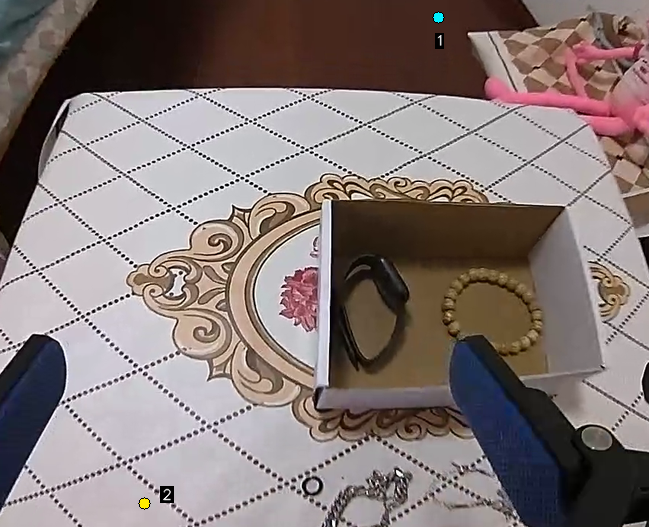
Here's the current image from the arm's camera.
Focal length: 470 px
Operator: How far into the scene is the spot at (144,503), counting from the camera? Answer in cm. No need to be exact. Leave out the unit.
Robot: 26
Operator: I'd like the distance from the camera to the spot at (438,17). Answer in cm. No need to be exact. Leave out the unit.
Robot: 128
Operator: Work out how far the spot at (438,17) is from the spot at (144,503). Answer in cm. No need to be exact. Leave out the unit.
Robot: 144
